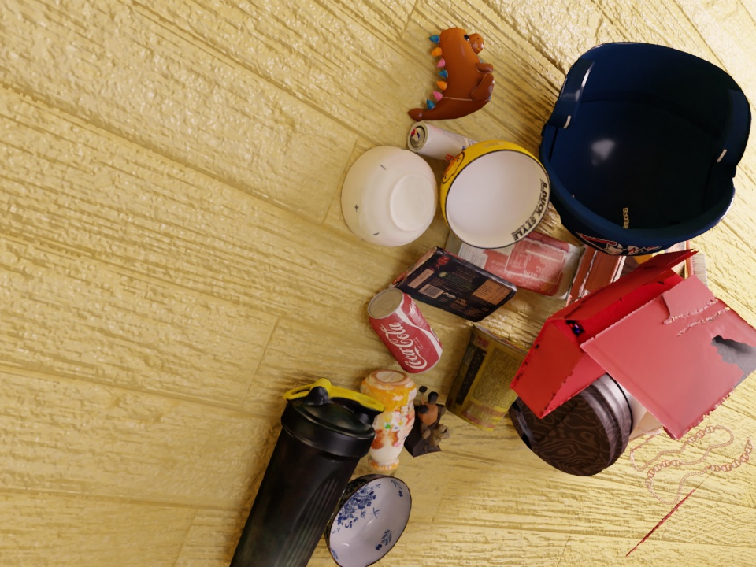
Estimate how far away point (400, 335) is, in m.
0.77
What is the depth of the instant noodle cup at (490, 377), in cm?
89.3
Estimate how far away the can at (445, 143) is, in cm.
79.0
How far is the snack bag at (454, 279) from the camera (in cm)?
83.7
